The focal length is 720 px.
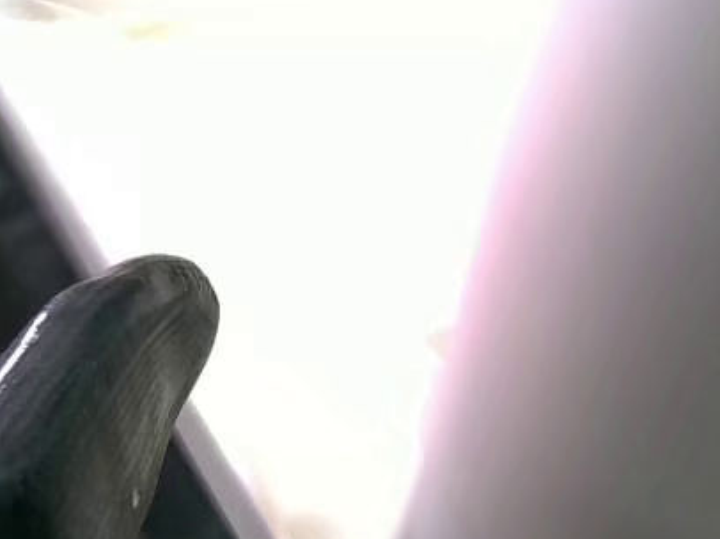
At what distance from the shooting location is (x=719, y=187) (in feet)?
0.220

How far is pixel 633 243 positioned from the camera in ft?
0.250

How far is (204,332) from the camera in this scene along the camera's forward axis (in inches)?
3.63

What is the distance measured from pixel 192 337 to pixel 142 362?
0.044ft

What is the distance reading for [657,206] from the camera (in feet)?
0.239

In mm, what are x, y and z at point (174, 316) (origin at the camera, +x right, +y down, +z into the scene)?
(-21, 5, 81)

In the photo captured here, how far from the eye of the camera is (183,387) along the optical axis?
0.088 meters

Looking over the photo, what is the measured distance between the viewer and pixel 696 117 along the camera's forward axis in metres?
0.068

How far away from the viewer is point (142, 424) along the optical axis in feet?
0.247

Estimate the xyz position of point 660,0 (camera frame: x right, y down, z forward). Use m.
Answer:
(0.031, -0.028, 0.072)

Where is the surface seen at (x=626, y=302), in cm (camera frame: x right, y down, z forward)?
(2.9, 0.3, 7.8)

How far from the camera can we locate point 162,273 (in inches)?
3.55

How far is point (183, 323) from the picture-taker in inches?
3.28
